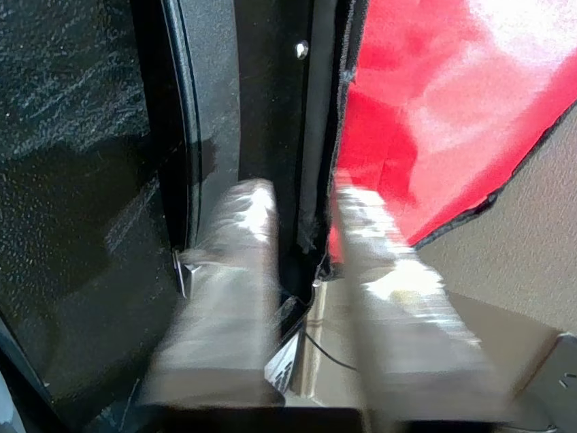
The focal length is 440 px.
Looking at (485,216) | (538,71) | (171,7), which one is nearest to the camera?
(171,7)

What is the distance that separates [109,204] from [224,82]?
58mm

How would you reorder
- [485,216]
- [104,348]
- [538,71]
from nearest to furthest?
[104,348]
[538,71]
[485,216]

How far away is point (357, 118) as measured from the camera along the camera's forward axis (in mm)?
252

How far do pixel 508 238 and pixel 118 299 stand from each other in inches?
13.39

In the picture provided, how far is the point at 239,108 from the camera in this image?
0.180 meters

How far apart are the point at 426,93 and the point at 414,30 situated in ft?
0.113

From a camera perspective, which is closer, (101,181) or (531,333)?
(101,181)

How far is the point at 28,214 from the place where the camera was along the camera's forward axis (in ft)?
0.415

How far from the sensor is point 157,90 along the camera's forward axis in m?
0.143

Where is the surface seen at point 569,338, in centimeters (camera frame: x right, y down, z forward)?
(24.6, 10.7, 39.2)

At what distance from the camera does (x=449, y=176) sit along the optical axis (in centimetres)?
28.4

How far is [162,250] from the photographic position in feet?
0.599

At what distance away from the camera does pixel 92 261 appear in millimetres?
155

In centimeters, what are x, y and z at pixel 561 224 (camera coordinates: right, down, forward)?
(21.7, 0.6, 35.7)

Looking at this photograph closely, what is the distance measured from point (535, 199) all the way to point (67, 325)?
352mm

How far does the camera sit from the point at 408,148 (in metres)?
0.260

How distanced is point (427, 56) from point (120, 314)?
0.197m

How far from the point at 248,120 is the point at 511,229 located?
0.959 feet

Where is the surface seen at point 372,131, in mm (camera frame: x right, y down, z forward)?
(48, -49, 256)

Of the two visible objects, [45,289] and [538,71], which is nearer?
[45,289]

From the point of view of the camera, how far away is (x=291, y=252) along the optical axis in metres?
0.280

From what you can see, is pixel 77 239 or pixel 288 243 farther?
pixel 288 243
